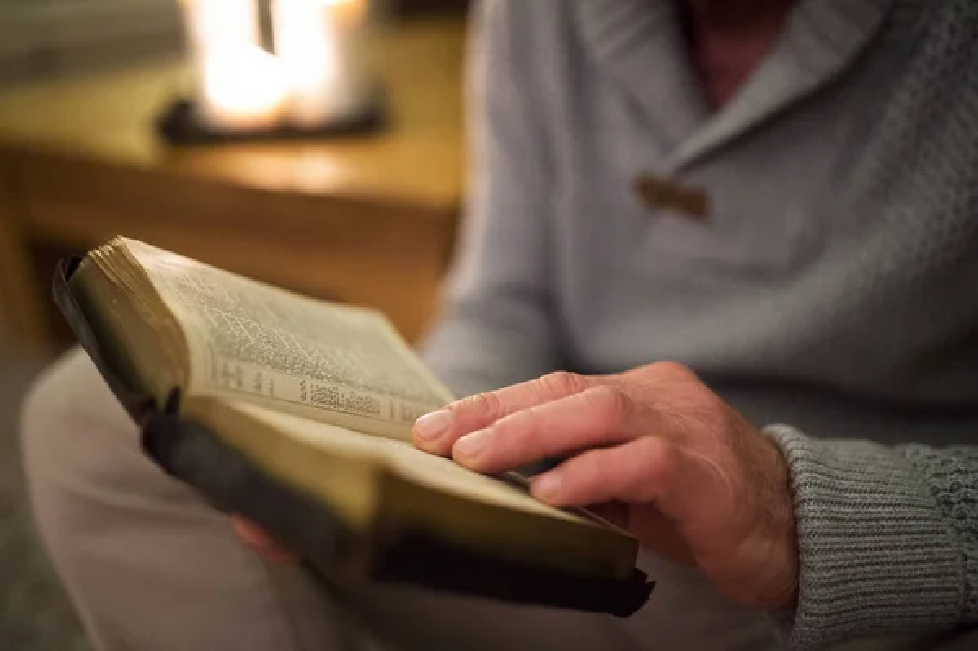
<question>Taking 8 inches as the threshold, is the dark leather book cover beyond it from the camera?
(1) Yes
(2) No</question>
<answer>(1)</answer>
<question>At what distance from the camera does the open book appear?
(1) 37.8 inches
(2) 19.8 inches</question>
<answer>(2)</answer>
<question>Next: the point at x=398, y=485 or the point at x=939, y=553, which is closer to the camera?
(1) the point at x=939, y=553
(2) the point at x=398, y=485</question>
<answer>(2)</answer>
